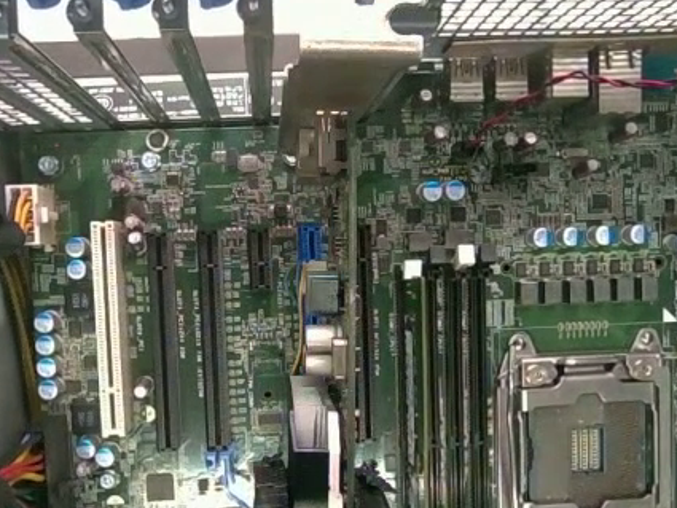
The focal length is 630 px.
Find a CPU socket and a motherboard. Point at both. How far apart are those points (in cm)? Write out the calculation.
CPU socket: at (585, 419), depth ≈ 26.6 cm
Motherboard: at (529, 292), depth ≈ 25.9 cm
Offset across the image ≈ 6.1 cm
Depth offset = 26.6 - 25.9 = 0.7 cm
Total distance = √(offset across the image² + depth offset²) = √(6.1² + 0.7²) = 6.1 cm
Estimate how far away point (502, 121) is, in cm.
25.8
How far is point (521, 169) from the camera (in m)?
0.249
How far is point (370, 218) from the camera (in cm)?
26.1
